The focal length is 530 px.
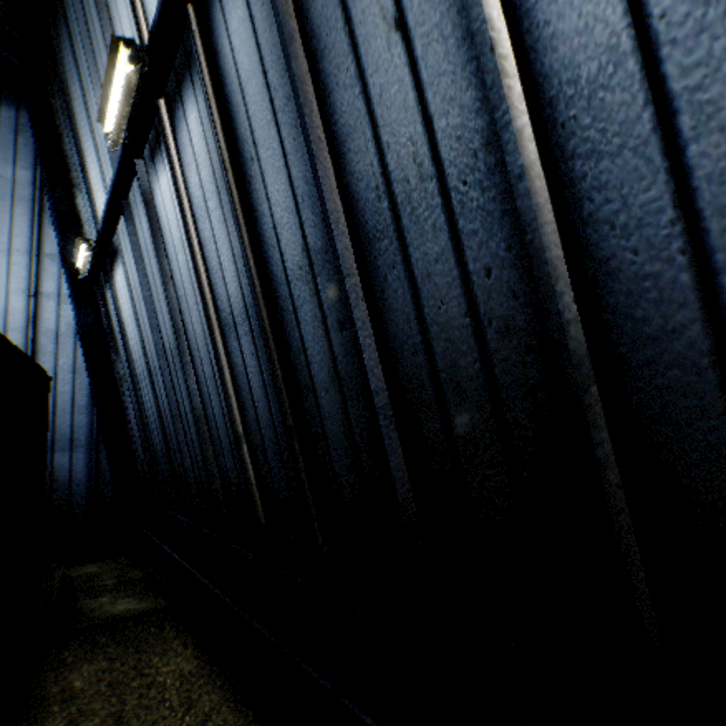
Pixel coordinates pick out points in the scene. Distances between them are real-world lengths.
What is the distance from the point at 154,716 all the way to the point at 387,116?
5299 millimetres

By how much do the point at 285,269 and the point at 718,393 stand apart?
3072 mm

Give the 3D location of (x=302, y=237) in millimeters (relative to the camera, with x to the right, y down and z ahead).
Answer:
(-414, -887, 3718)

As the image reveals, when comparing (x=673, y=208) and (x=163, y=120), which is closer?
(x=673, y=208)

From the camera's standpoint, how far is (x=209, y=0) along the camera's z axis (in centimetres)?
422

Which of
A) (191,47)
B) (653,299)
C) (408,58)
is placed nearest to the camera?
(653,299)

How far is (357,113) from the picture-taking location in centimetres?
289

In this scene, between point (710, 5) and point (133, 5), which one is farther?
point (133, 5)

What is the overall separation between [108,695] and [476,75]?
620cm

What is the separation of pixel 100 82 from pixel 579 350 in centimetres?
891

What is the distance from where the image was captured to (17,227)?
1217 centimetres

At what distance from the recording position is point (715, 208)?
1510mm

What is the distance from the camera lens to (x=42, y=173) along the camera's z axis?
493 inches

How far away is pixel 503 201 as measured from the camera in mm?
2169

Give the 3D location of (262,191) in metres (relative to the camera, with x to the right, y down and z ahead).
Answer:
(-0.77, -1.34, 4.11)

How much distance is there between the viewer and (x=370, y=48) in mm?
2681

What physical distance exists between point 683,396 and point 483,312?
36.4 inches

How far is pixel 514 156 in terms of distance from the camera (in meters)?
1.95

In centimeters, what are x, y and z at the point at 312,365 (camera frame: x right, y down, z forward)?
(-37, 1, 400)

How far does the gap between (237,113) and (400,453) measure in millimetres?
2974

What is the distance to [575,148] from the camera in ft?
6.05

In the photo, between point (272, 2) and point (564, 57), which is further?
point (272, 2)

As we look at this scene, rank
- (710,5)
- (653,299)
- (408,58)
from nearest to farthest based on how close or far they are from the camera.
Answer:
(710,5) < (653,299) < (408,58)
